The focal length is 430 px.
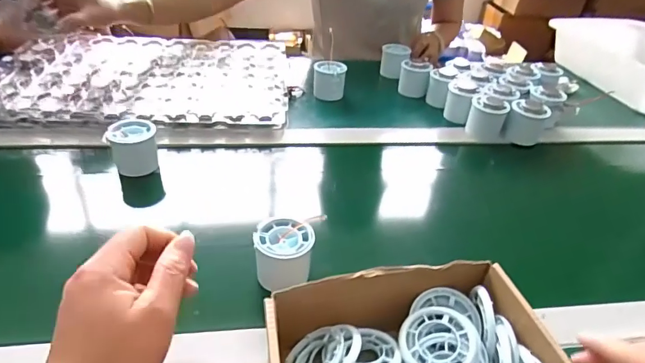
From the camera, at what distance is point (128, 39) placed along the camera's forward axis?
810 millimetres

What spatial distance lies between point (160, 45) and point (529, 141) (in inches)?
25.95

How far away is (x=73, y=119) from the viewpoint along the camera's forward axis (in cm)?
60.1

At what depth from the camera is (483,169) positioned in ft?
2.426

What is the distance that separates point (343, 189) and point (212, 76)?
1.755ft

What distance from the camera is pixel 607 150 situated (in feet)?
2.835

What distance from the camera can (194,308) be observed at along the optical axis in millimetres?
393

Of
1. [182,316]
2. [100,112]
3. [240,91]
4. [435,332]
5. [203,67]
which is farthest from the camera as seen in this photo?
[203,67]

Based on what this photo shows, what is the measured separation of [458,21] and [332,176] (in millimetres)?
481

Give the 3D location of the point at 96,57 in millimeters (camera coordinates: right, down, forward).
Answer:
(-381, -209, 732)

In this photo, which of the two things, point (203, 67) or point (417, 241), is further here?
point (417, 241)

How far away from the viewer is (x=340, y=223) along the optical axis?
1.176 metres

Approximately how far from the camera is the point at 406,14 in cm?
94.6

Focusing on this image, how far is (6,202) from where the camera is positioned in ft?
2.841

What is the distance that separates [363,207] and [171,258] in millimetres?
887

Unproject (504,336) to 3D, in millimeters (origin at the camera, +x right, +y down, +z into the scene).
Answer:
(134, 115, 322)

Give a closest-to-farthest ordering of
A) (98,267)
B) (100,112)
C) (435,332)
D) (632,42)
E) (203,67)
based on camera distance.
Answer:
(98,267), (435,332), (100,112), (203,67), (632,42)

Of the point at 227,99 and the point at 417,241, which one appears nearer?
the point at 227,99

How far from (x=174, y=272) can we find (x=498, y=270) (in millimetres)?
247

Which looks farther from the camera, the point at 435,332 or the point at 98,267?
the point at 435,332

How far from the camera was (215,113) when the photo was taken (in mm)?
625

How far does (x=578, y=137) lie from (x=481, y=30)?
2186 mm

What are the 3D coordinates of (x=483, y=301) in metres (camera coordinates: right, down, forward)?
(0.128, 0.095, 0.345)
